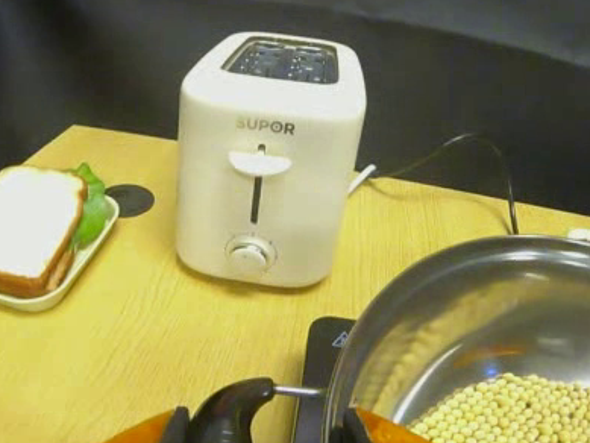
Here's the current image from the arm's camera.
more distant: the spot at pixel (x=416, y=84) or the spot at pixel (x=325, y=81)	the spot at pixel (x=416, y=84)
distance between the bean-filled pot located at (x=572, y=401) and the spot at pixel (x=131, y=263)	0.313 m
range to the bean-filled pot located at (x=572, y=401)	0.213 m
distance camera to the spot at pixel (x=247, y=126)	0.276 m
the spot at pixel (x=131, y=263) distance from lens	0.349 m
